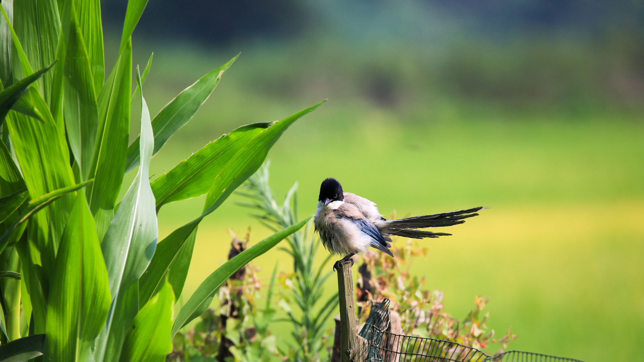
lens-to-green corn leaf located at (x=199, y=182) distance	29.9 in
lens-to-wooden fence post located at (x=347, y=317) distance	28.1 in
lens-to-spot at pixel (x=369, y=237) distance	32.3 in
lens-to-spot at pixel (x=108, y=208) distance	26.3 in
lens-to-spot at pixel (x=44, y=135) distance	23.9 in
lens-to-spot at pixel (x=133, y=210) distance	25.2 in
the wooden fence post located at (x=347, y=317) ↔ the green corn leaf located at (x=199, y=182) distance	12.0 in
